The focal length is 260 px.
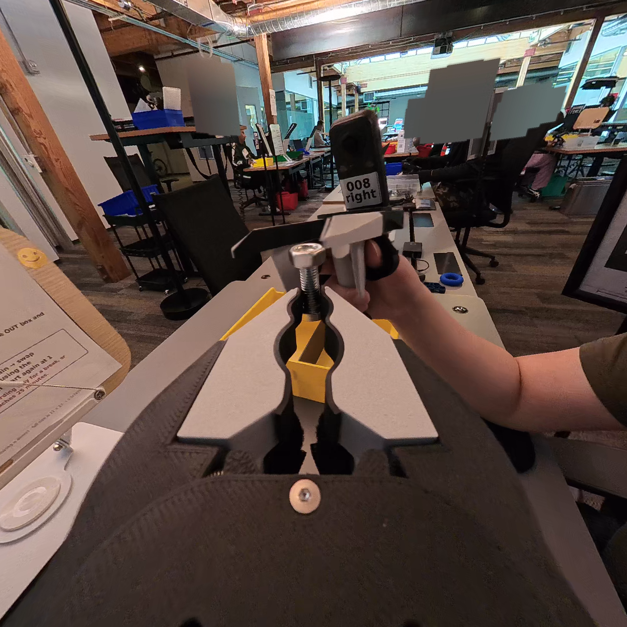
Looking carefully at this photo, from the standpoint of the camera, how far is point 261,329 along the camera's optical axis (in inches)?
4.00

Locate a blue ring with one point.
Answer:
(451, 279)

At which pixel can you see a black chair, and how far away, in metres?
[210, 237], 1.020 metres

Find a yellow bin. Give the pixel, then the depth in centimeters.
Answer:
(307,371), 41.0 centimeters

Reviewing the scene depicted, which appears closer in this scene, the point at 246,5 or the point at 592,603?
the point at 592,603

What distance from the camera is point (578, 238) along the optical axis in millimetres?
2663

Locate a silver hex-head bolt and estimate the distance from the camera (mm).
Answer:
[308, 271], 130 mm

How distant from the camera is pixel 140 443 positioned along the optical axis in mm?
63

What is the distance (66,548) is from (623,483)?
2.240ft

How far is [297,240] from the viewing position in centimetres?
21.3

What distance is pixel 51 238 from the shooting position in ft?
11.97

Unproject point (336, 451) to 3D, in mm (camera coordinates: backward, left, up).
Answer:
(-387, -33, -203)

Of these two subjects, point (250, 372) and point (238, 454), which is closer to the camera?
point (238, 454)

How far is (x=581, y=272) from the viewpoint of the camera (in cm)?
61.5

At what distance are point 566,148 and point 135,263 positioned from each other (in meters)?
5.38

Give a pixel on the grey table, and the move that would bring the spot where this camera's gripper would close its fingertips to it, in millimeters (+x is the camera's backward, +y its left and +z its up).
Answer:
(169, 359), offset (-432, 319, -117)

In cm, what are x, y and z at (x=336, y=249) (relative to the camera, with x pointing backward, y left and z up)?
(-22.9, -2.0, 5.5)

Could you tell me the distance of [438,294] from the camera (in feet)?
2.38

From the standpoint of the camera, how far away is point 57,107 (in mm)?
3601

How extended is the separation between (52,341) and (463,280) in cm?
96.2

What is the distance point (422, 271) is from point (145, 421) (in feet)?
3.15

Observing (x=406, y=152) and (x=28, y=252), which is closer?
(x=28, y=252)
